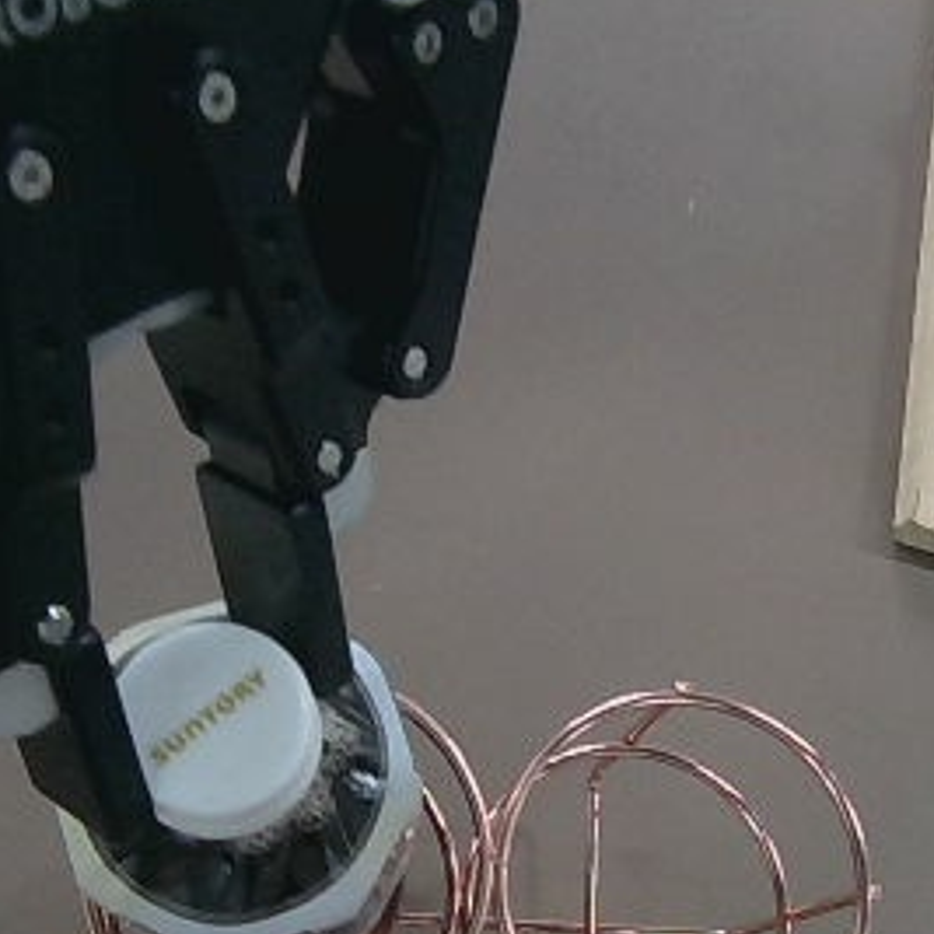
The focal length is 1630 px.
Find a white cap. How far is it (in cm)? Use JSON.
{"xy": [225, 729], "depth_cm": 29.0}
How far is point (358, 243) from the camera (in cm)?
25.4
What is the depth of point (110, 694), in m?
0.257
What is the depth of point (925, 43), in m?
0.637
